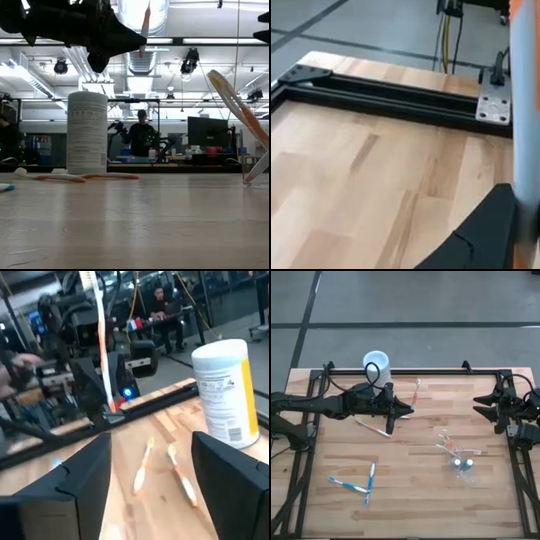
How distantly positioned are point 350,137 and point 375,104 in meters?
0.074

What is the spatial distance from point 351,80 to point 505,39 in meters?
2.825

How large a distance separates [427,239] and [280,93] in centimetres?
32.8

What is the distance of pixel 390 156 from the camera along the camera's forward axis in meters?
0.522

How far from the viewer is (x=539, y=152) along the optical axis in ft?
0.298

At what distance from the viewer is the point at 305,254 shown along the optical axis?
1.292 ft

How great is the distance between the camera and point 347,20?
335.4cm

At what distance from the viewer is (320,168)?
497mm

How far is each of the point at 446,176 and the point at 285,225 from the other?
18.4 cm

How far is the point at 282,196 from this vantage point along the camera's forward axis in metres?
0.456

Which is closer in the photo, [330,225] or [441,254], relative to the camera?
[441,254]

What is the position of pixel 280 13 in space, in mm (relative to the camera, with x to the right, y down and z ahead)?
(-954, -954, 3359)

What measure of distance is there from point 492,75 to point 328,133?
29.1 cm

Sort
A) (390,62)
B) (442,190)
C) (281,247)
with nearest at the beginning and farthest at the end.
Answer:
(281,247) → (442,190) → (390,62)

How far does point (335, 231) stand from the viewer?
0.417 metres

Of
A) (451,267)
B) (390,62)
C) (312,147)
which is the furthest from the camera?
(390,62)

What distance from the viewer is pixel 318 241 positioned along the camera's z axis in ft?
1.334

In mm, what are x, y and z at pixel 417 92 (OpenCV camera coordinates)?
(21, -65, 631)

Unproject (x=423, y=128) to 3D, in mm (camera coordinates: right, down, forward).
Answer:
(28, -9, 580)

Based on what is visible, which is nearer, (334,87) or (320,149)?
(320,149)

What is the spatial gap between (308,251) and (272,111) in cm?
26.1

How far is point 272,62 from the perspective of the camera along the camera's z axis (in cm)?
264.1
